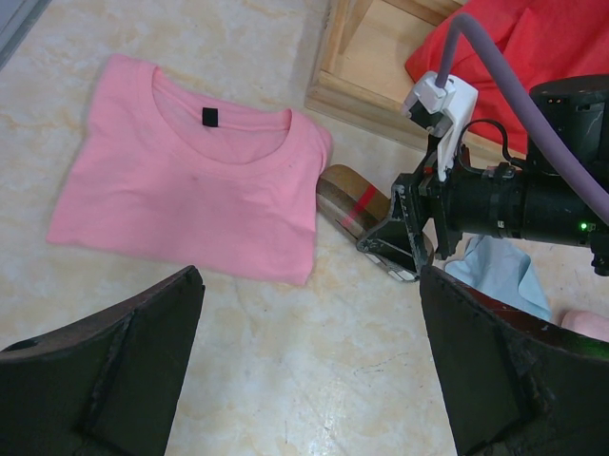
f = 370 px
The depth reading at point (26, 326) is 304 mm.
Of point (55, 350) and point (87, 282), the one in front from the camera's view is point (55, 350).
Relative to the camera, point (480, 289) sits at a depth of 438 mm.
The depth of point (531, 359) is 73 mm.
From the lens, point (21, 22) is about 373 mm away.
